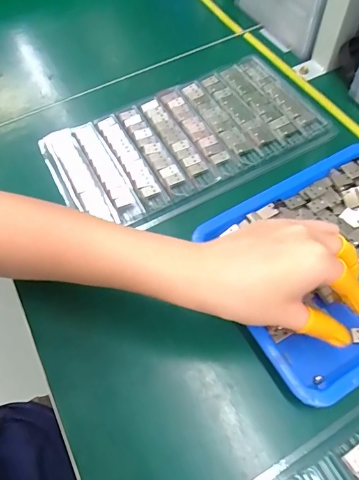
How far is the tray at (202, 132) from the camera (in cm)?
41.8
